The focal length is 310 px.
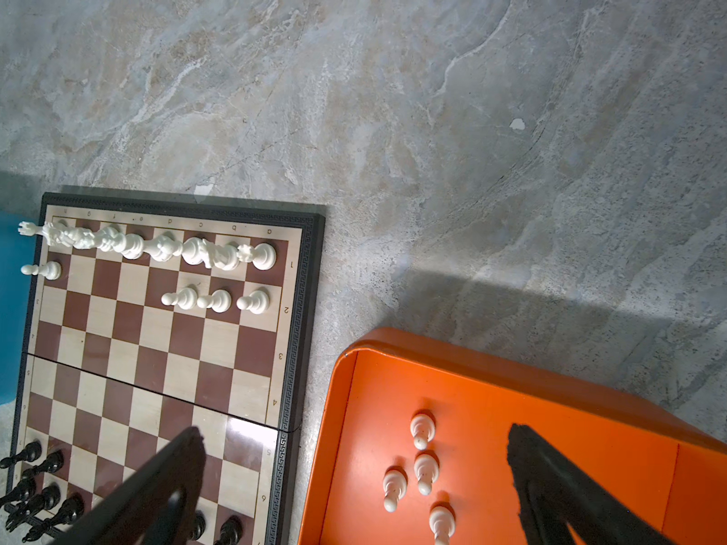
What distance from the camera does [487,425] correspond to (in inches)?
7.66

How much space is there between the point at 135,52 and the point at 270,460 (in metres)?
0.36

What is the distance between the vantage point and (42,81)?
0.32 m

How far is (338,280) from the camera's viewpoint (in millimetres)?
225

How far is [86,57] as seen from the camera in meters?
0.30

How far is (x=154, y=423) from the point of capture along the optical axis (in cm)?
24.3

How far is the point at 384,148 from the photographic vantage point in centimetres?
22.0

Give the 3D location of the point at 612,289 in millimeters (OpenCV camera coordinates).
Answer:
(145, 9, 184)

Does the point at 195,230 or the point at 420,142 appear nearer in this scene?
the point at 420,142

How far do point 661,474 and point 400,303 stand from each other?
16.4 cm

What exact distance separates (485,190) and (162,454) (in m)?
0.20

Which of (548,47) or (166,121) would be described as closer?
(548,47)

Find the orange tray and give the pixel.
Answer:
(613, 424)

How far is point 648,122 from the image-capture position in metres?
0.18

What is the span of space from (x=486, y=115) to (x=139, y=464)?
14.16 inches

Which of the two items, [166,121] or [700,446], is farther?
[166,121]

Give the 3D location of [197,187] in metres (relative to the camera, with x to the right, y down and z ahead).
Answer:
(-0.143, -0.069, 0.260)

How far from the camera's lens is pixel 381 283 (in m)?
0.22
